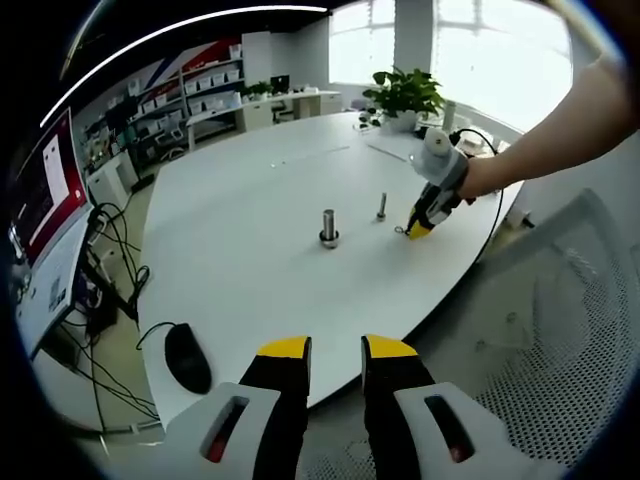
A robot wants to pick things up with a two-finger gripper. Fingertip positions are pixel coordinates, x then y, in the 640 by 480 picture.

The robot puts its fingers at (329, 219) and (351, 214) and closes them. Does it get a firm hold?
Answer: No

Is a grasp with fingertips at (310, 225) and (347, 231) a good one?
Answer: Yes

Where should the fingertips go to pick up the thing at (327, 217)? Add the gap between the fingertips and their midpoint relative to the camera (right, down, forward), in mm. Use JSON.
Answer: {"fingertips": [[317, 228], [340, 228]], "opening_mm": 38, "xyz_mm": [-6, -25, 353]}

